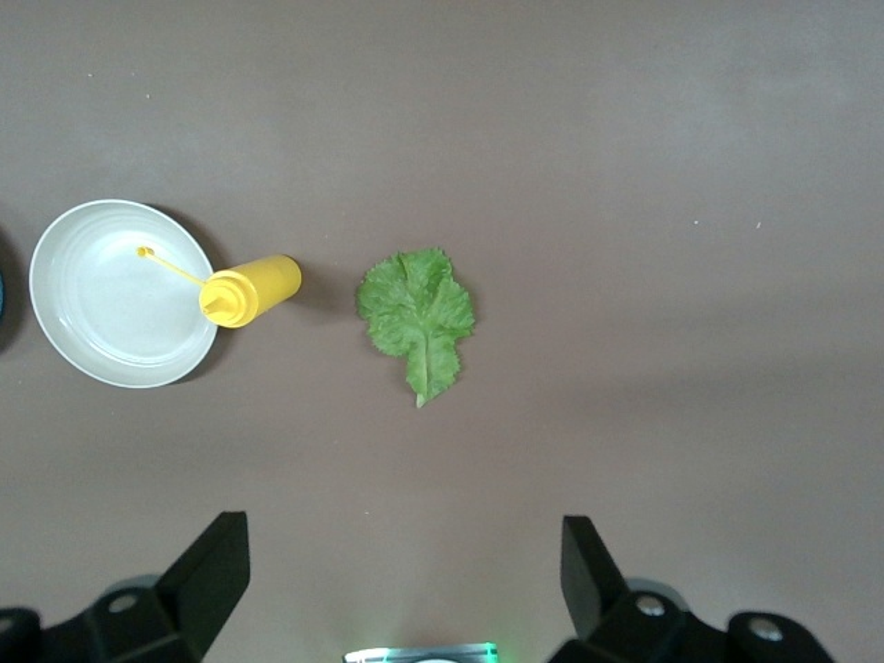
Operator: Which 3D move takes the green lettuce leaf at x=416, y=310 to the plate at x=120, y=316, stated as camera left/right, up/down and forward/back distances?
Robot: 0.323 m to the left, 0.007 m down and 0.016 m forward.
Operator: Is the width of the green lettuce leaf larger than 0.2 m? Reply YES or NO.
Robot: NO.
